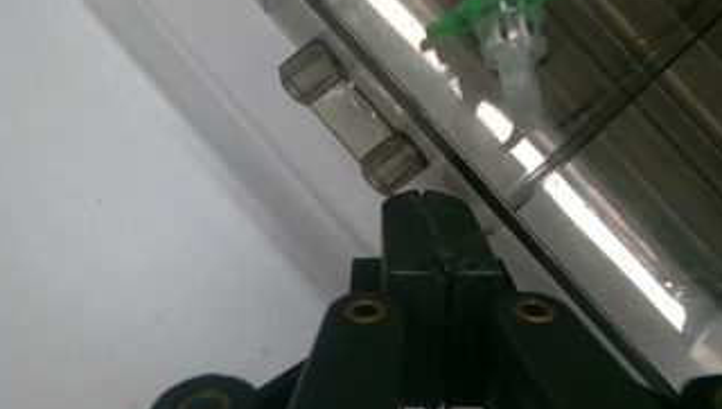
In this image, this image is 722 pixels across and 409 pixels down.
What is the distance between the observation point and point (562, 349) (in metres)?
0.060

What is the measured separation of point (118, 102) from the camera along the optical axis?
0.468 ft

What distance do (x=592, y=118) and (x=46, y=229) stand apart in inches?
6.43

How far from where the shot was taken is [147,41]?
0.482 feet

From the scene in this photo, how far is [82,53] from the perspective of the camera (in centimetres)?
14.4

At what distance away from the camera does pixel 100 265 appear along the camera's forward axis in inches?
5.29

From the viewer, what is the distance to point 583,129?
0.152 m

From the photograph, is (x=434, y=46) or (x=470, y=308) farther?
(x=434, y=46)

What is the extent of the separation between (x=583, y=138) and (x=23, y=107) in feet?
0.540

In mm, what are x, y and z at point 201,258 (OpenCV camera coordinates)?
(-44, 15, 137)

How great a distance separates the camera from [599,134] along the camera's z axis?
0.501ft

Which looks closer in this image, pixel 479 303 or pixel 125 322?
pixel 479 303

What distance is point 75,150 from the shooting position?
5.48 inches

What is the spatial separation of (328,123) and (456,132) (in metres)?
0.038

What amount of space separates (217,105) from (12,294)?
73 mm

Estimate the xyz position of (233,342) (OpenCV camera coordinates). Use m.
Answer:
(-0.034, 0.037, 0.134)

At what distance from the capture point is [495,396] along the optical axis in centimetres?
7.0

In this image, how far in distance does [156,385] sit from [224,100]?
0.080 meters

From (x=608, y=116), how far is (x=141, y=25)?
14.8 centimetres

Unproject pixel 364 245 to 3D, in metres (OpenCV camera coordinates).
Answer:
(0.001, 0.012, 0.142)

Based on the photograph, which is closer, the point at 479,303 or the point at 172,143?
the point at 479,303
